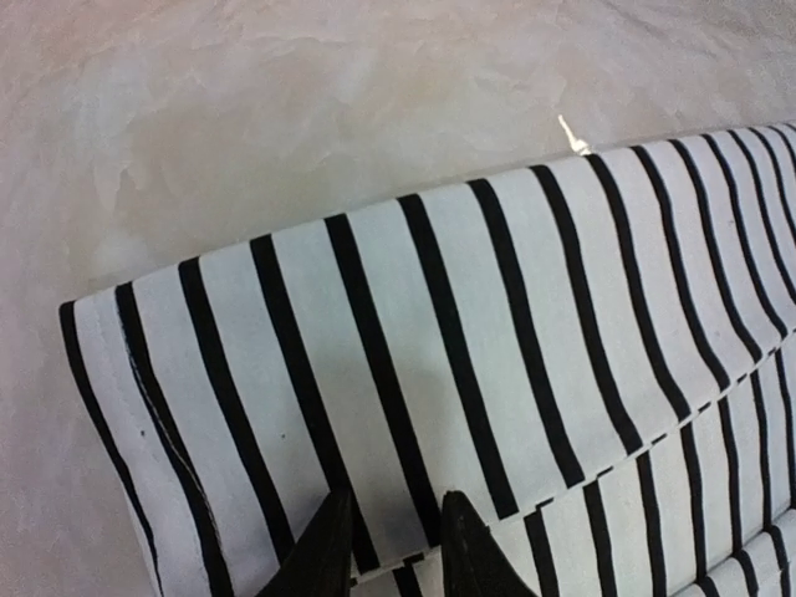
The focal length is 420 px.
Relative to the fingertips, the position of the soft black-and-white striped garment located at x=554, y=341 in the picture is higher.
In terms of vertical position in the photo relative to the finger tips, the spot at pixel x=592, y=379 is further up.
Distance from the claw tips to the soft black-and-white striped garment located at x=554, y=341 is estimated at 2 inches.
